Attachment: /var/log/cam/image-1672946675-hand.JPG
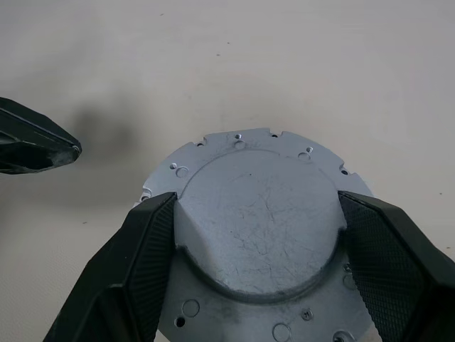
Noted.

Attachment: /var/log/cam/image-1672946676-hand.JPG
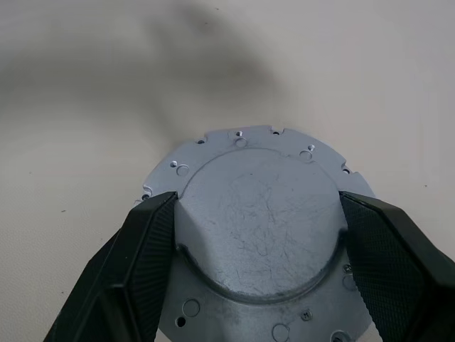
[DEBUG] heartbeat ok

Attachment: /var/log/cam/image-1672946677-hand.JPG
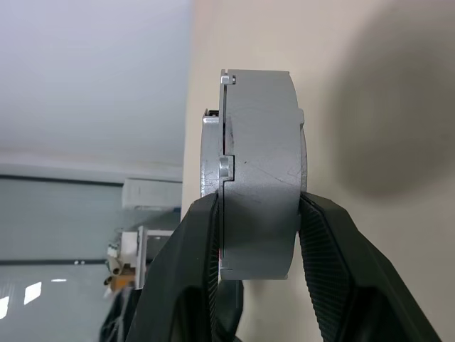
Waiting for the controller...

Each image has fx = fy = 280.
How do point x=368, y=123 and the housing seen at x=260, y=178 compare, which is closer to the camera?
I'd say the housing seen at x=260, y=178.

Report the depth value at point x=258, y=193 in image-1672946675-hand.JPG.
Close to 97 mm.

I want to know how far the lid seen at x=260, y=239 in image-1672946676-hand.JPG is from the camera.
The depth is 90 mm.

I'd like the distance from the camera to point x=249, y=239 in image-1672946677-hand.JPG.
Looks like 92 mm.

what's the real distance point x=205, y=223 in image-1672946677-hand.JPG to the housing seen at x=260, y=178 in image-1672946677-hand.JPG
Straight line: 25 mm.

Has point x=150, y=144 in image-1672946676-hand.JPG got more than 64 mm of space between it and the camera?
yes

